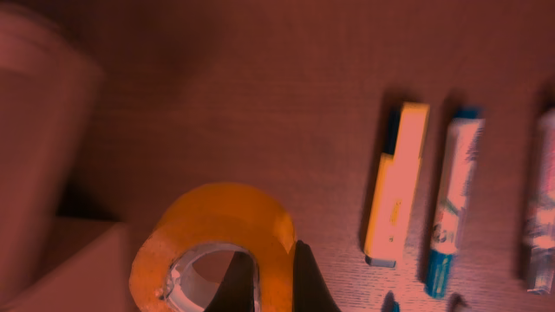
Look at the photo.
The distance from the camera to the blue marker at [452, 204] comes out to 18.9 centimeters.
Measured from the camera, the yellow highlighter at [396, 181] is 18.8 centimeters away.
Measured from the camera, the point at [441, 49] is 18.0 centimeters away.
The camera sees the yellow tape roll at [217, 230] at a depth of 8.6 centimeters.
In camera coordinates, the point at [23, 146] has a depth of 15.9 centimeters.
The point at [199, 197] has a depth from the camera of 9.5 centimeters.
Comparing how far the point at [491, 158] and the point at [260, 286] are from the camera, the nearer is the point at [260, 286].
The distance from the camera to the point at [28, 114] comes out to 16.6 centimeters.
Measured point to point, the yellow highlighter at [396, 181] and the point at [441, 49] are 9.0 centimeters apart.
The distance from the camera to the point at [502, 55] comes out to 17.9 centimeters.
